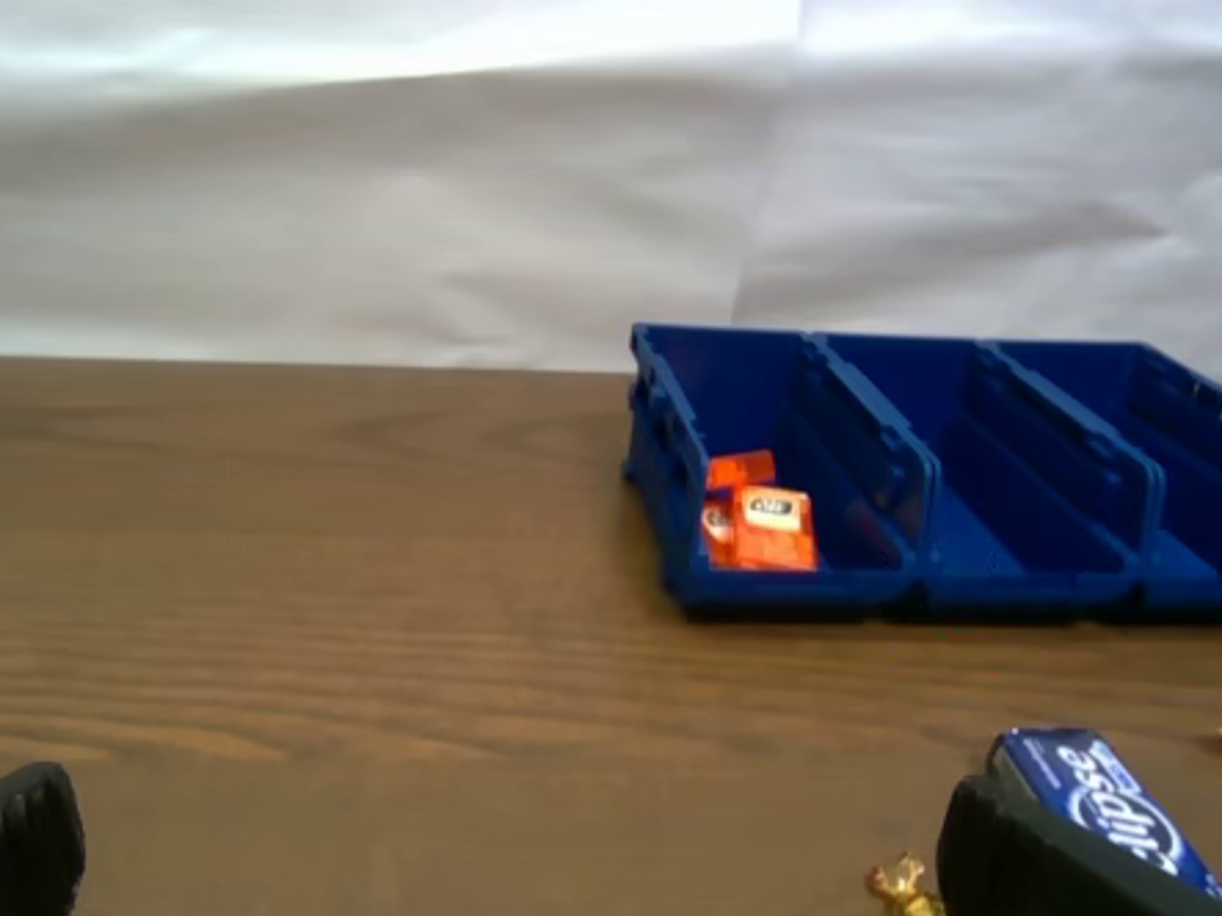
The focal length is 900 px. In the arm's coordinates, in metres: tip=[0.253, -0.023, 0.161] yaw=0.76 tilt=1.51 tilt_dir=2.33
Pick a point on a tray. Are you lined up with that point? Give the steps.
Tray: pixel (1063, 564)
Where the gripper would land if lowered straight down: below the image
Error right in the image ~ 0.258 m
Error up in the image ~ 0.297 m
Image right, in the arm's axes = (cos(yaw), sin(yaw)) = (cos(0.76), sin(0.76)) = (0.725, 0.689)
Image up, in the arm's axes = (-sin(yaw), cos(yaw)) = (-0.689, 0.725)
Move = error right * image right + error up * image up = 0.258 * (0.725, 0.689) + 0.297 * (-0.689, 0.725) = (-0.018, 0.393) m
New position = tip + move = (0.253, -0.023) + (-0.018, 0.393) = (0.235, 0.370) m
Length of the move = sqrt((-0.018)**2 + 0.393**2) = 0.393 m
Lined up (within 0.02 m)? 0.393 >= 0.02, so no
